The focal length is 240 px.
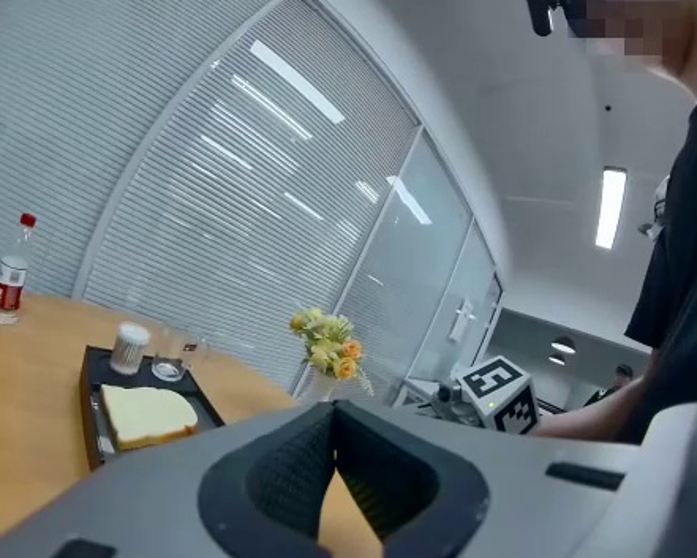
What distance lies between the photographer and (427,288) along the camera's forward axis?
6.076 ft

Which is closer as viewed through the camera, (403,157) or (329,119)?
(329,119)

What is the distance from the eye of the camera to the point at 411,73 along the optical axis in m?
1.289

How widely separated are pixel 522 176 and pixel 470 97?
1.191 metres

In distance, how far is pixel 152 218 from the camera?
67.0cm

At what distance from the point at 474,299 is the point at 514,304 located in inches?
55.10

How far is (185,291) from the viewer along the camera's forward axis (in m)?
0.797

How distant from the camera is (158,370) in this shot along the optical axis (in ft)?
1.148

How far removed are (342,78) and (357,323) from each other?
136.4cm

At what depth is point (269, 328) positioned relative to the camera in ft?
3.509

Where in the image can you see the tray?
[97,411]

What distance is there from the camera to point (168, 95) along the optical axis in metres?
0.583

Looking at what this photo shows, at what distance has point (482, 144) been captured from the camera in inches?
80.87

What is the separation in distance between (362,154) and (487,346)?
359.2 cm

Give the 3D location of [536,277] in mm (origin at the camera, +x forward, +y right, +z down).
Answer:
(3309, 2986, -22)

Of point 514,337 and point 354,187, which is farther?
point 514,337

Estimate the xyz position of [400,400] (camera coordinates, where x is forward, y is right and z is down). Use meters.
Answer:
(1.862, 0.447, 1.015)

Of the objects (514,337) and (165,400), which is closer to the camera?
(165,400)
